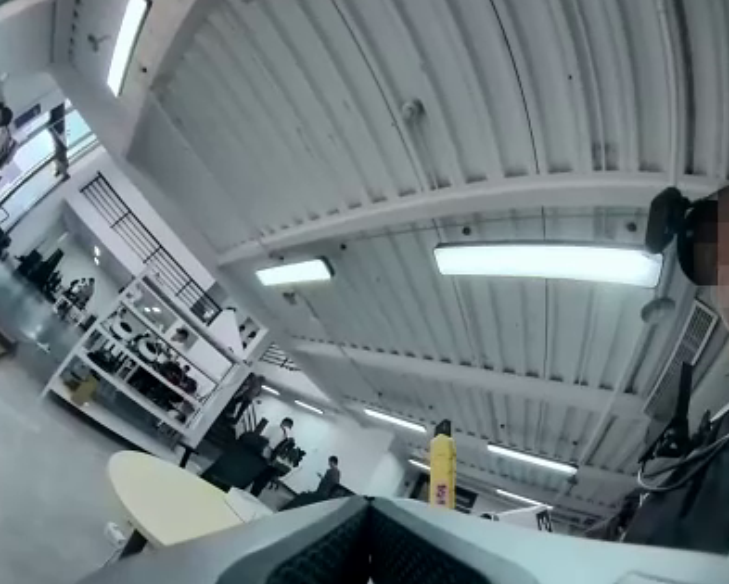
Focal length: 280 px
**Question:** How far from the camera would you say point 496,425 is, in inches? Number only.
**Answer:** 138.6

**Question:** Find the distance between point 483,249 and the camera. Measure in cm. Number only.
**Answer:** 150.2

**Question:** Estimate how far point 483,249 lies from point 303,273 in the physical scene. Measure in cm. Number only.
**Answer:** 163.9

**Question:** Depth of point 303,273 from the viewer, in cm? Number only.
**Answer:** 260.6

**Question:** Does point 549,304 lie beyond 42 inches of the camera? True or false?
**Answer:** True.

